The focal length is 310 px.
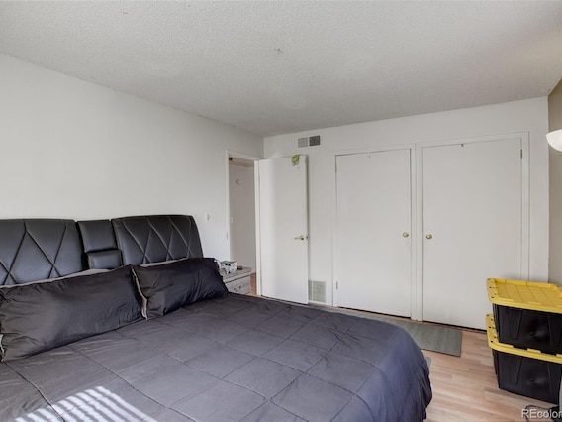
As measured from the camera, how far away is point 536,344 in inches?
86.1

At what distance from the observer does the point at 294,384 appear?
1299mm

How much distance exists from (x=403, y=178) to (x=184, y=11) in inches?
116

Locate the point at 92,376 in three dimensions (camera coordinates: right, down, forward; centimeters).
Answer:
(-84, 74, 134)

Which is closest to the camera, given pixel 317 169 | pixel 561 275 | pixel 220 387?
pixel 220 387

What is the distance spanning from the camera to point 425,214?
3.59m

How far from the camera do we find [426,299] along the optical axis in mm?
3609

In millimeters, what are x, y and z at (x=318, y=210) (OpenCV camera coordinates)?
(504, -7, 4242)

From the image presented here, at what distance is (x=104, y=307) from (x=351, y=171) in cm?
314

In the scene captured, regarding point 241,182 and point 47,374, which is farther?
point 241,182

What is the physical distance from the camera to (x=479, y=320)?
3.39 meters

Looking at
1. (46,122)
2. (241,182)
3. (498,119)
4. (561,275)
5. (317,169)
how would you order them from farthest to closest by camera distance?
1. (241,182)
2. (317,169)
3. (498,119)
4. (561,275)
5. (46,122)

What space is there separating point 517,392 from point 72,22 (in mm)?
3698

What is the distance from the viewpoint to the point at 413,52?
2101mm

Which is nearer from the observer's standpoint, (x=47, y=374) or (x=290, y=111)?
(x=47, y=374)

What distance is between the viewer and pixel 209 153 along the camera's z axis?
3.56m

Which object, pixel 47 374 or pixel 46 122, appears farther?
pixel 46 122

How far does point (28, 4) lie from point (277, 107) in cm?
211

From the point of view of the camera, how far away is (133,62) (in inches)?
83.9

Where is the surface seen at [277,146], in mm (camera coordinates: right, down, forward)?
(-56, -952, 4517)

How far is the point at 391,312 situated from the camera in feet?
12.5

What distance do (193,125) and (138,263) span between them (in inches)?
64.5

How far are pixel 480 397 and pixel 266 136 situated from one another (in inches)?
147
